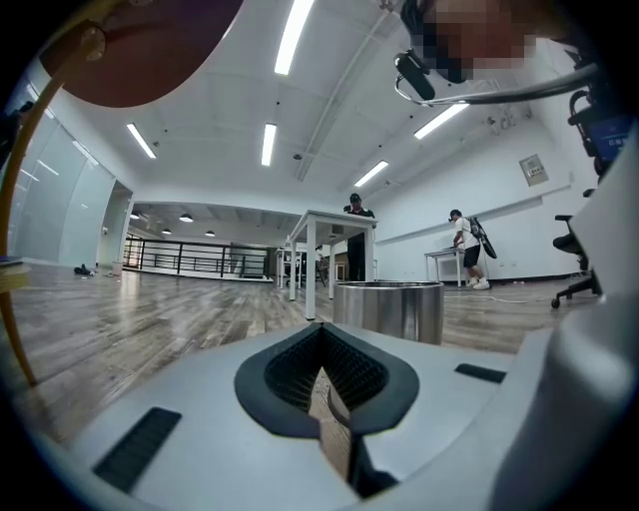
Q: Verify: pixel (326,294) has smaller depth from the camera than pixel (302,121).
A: yes
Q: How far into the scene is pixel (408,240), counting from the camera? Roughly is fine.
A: ~4.2 m
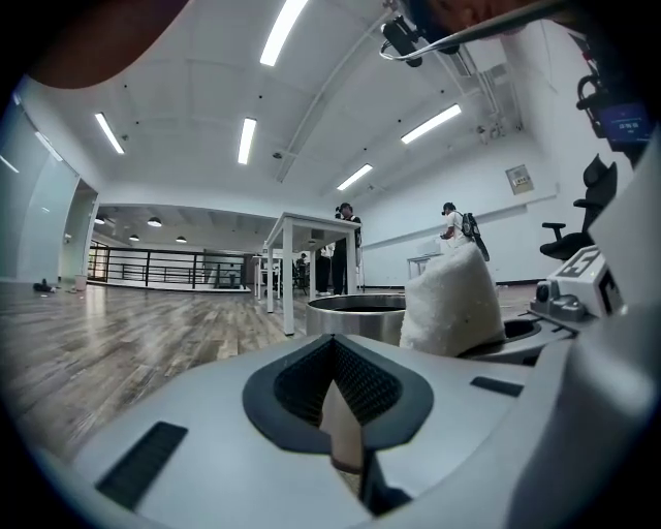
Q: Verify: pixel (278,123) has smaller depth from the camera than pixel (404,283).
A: yes
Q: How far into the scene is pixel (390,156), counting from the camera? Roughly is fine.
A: ~3.4 m
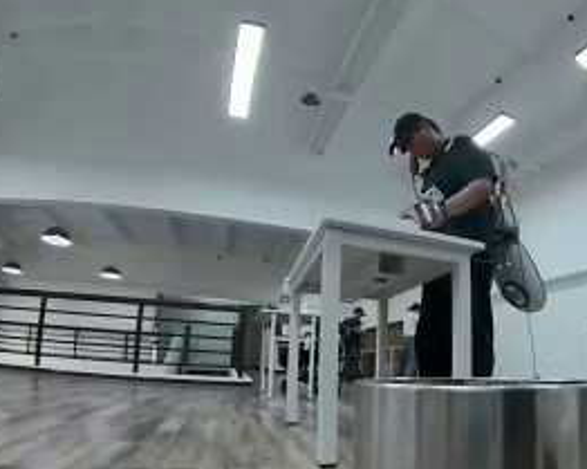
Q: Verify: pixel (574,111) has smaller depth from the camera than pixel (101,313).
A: yes
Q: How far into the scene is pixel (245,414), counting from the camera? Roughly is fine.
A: ~1.8 m
